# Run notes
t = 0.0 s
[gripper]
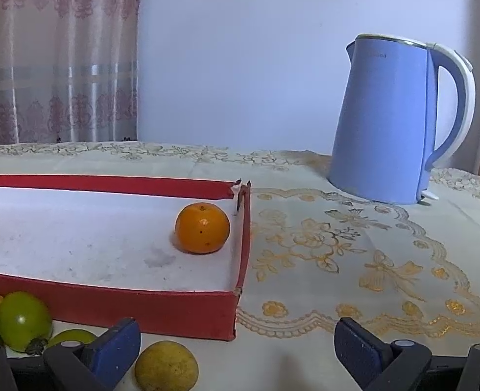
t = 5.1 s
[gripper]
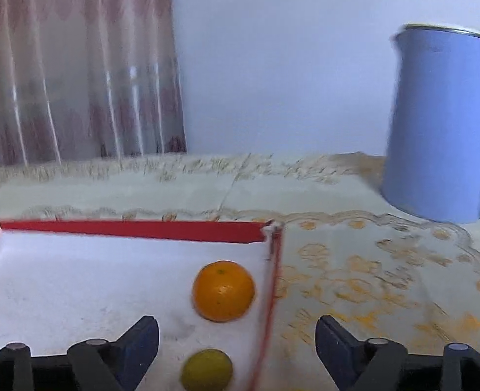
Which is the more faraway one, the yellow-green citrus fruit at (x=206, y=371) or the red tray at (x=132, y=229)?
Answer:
The red tray.
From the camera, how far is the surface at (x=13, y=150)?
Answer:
~93.9 cm.
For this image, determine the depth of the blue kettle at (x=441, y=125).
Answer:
~36.5 cm.
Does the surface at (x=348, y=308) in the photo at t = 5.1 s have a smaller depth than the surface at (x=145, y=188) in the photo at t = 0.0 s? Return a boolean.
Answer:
True
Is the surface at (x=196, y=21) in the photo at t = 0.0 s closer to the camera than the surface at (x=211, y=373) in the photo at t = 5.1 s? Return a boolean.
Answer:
False
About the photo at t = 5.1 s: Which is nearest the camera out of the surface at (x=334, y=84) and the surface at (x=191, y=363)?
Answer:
The surface at (x=191, y=363).
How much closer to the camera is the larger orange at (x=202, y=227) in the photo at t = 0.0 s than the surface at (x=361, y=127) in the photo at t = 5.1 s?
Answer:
74.9 cm.
